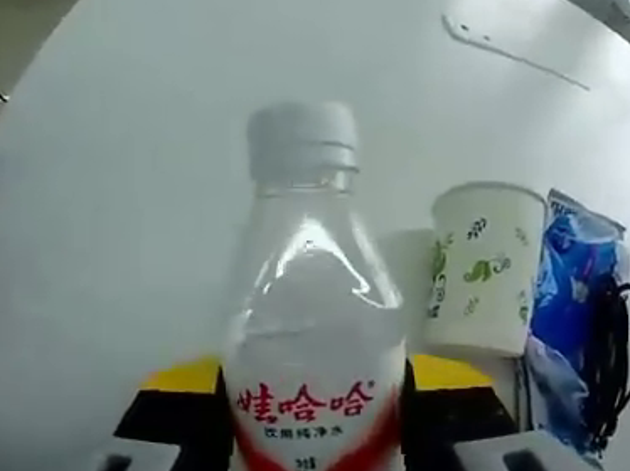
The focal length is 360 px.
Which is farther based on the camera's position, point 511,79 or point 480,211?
point 511,79

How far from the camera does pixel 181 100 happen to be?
22.9cm

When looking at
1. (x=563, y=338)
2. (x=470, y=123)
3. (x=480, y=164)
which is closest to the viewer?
(x=563, y=338)

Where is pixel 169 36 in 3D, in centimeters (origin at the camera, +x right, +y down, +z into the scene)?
(-13.1, -17.4, 26.0)

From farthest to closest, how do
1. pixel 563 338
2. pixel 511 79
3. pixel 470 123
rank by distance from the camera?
pixel 511 79
pixel 470 123
pixel 563 338

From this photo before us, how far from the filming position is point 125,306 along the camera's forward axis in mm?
163

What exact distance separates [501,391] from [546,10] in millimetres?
852

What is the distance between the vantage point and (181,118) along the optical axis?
0.727ft

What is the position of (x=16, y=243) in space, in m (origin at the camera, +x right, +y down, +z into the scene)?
(-0.181, 0.009, 0.159)

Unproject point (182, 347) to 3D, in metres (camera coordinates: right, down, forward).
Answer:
(-0.065, 0.056, 0.162)

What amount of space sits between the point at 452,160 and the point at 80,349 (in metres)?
0.277

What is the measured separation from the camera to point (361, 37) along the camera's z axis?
30.8 cm

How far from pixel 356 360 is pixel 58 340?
0.160m

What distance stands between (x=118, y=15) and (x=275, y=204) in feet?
1.079

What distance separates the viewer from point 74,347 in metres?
0.147

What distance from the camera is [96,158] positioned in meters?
0.195

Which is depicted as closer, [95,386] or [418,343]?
[95,386]

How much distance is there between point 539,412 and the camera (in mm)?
157

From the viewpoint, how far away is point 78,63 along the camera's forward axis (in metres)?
0.228

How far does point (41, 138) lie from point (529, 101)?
47.2cm

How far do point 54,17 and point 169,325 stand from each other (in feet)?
7.283

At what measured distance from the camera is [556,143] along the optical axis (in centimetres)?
30.7
